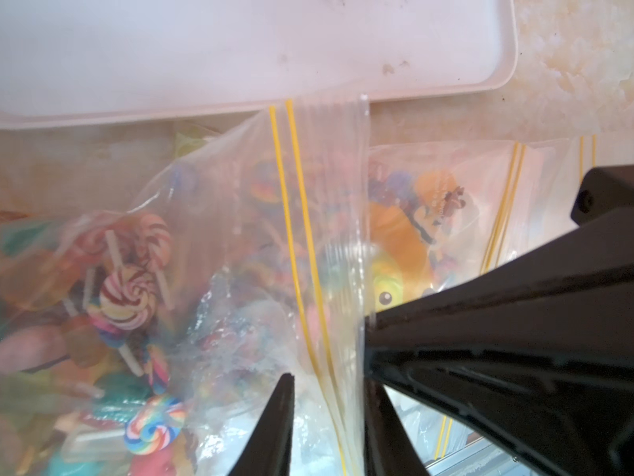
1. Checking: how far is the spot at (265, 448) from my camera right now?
The estimated depth of the spot at (265, 448) from the camera is 6.4 centimeters.
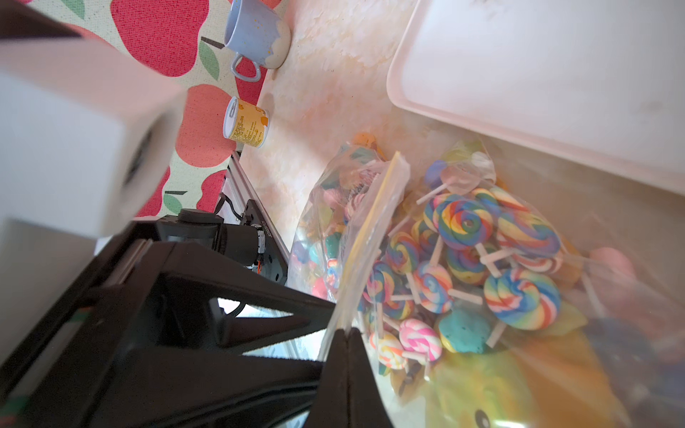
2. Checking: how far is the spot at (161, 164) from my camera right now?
The estimated depth of the spot at (161, 164) from the camera is 6.5 centimeters.
